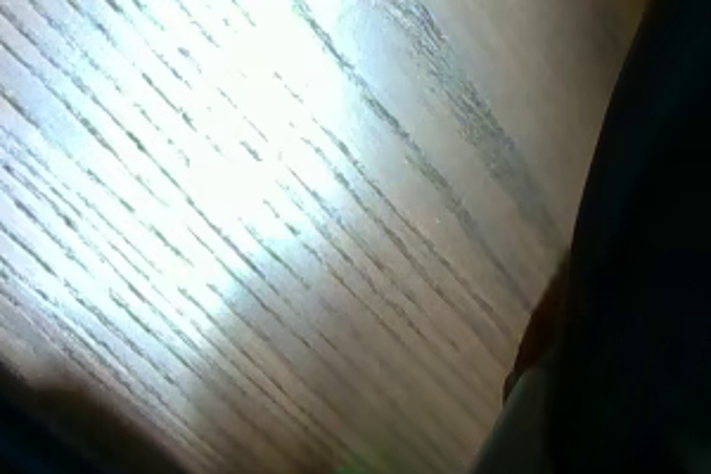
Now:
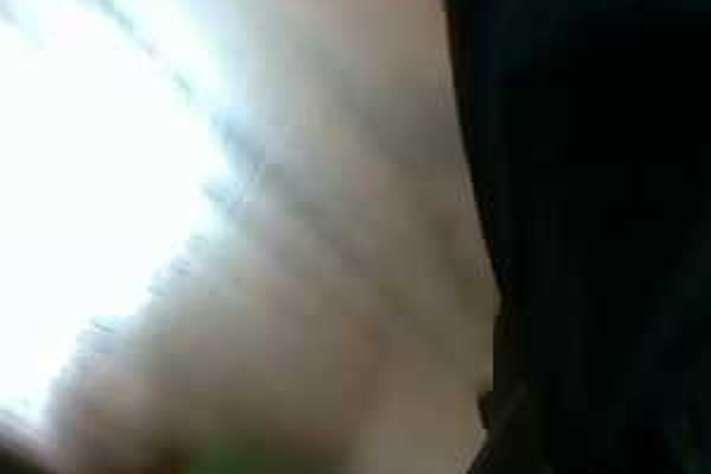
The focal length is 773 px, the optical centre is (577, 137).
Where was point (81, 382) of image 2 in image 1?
[234, 369]
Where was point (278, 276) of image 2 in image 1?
[485, 289]
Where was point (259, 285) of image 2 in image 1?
[460, 296]
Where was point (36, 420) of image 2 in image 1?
[178, 403]
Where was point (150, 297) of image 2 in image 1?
[331, 287]
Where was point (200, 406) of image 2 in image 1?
[361, 423]
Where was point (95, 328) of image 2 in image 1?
[262, 311]
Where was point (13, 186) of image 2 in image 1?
[201, 124]
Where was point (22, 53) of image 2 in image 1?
out of view
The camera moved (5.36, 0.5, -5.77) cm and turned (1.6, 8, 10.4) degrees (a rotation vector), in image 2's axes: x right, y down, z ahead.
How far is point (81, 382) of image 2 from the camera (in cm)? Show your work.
In image 1: (234, 369)
Lens distortion: small
Without the rotation = (234, 369) rotated by (-1.6, -8, -10.4) degrees = (147, 484)
Parallax in y = 484 - 382 = 102 px
Pixels from centre = 484 - 137 = 347 px
Depth = (focal length * move down - pixels from centre * move ahead) / parallax = (773 * 0.5 - 347 * (-5.77)) / 102 = (386.5 - (-2002.19)) / 102 = 2388.69 / 102 = 23.4 cm
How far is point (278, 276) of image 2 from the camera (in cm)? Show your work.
In image 1: (485, 289)
Lens distortion: small
Without the rotation = (485, 289) rotated by (-1.6, -8, -10.4) degrees = (405, 340)
Parallax in x = 405 - 278 = 127 px
Pixels from centre = 405 - 577 = -172 px
Depth = (focal length * move right - pixels from centre * move ahead) / parallax = (773 * 5.36 - (-172) * (-5.77)) / 127 = (4143.28 - 992.44) / 127 = 3150.84 / 127 = 24.8 cm
